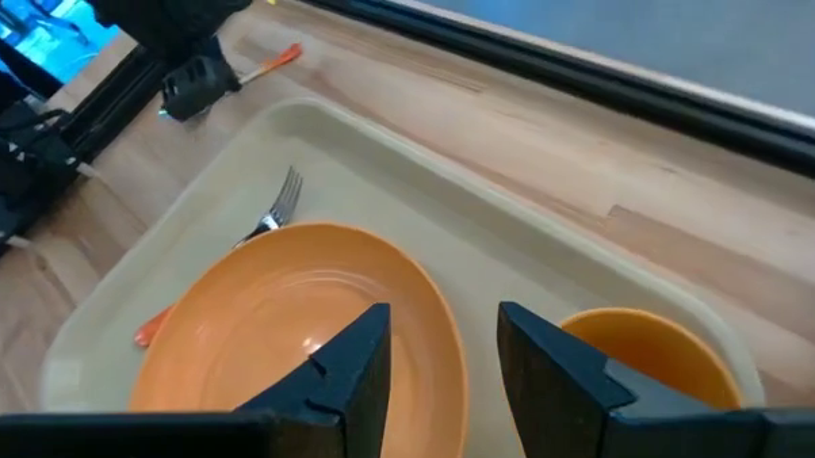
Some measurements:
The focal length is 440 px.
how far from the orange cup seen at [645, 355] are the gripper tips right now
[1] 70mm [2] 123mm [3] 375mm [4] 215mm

2

